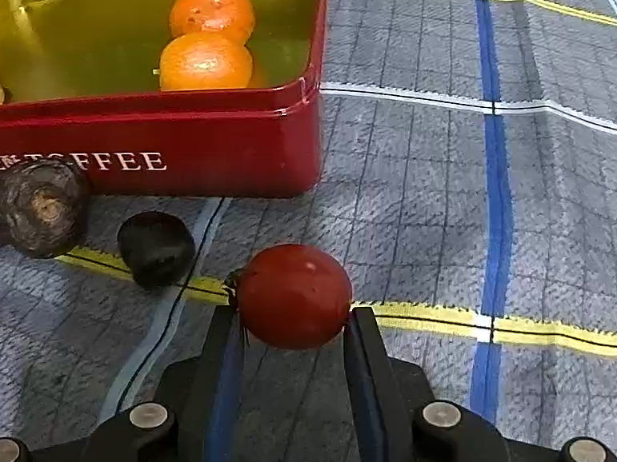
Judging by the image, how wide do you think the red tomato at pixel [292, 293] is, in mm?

Approx. 27 mm

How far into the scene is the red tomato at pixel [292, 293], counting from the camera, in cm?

Approx. 11.1 cm

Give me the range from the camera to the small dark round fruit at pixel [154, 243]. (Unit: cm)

Approx. 15.3 cm

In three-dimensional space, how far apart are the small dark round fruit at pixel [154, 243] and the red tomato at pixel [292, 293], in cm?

Approx. 6.1 cm

